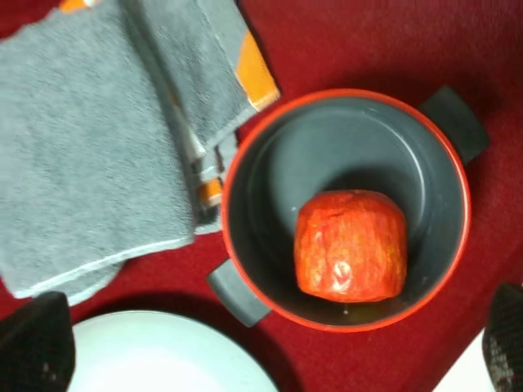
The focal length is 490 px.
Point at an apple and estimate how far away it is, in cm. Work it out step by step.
Pixel: (351, 232)
Edges: (294, 246), (406, 246)
Size in pixels = 406 − 294 = 112 px
Physical size ≈ 6.7 cm
Distance from the camera = focal length × physical size / size in pixels = 490 × 6.7 / 112 = 29.3 cm
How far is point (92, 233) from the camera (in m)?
0.33
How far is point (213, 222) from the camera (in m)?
0.36
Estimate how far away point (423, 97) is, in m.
0.34
